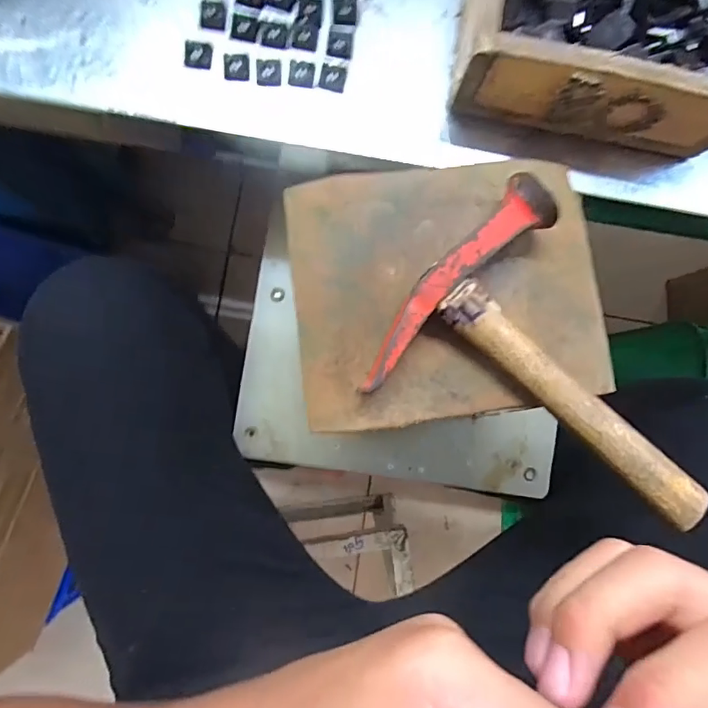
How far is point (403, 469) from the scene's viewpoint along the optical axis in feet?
1.447

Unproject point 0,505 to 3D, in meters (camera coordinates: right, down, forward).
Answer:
(-0.393, 0.168, 0.556)

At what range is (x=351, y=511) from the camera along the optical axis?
1.109 meters

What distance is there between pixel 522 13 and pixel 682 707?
14.12 inches

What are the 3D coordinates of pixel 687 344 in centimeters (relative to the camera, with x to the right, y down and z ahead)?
(40.1, -1.2, 60.2)

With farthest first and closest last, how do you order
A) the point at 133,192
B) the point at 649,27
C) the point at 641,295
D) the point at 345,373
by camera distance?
the point at 641,295 → the point at 133,192 → the point at 649,27 → the point at 345,373

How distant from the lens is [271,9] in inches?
13.45

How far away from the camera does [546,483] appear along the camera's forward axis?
444 mm

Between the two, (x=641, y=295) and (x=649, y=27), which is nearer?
(x=649, y=27)

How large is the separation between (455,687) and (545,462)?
0.353 metres

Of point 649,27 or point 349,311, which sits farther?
point 649,27

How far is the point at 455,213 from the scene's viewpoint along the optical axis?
0.302 m

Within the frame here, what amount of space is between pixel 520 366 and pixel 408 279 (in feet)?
0.264

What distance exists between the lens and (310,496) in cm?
110.3

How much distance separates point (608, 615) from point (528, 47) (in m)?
0.294

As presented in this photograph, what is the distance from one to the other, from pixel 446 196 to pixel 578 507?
298 millimetres

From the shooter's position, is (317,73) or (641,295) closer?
(317,73)

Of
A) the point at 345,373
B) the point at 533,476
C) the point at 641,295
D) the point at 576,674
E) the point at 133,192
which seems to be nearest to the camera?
the point at 576,674

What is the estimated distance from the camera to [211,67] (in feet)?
1.107

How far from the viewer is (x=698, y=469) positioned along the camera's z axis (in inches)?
17.25

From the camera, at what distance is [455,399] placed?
0.953ft

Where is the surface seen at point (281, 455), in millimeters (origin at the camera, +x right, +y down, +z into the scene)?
(-63, 89, 438)

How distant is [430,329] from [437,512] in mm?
943
